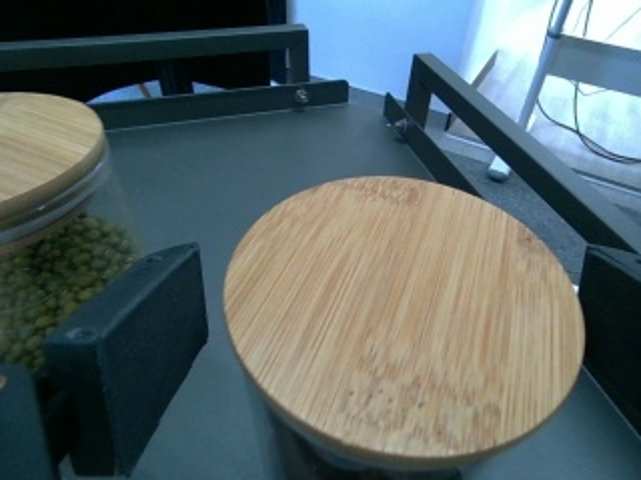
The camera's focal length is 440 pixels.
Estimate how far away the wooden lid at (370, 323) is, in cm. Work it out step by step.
Actual size ≈ 6.2 cm
Endpoints: (229, 323), (581, 323)
Apparent size = 581 - 229 = 352 px
Depth = focal length * actual size / apparent size = 440 * 6.2 / 352 = 7.8 cm
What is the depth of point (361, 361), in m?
0.070
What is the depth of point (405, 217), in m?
0.097
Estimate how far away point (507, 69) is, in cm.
217.0
